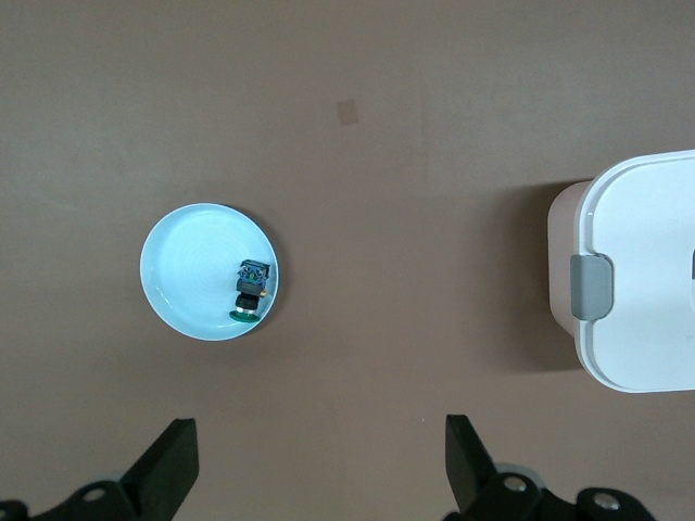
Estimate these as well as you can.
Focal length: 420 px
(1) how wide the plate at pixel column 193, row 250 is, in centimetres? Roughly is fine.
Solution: 18 centimetres
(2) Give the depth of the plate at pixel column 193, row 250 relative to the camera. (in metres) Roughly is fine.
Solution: 0.57 metres
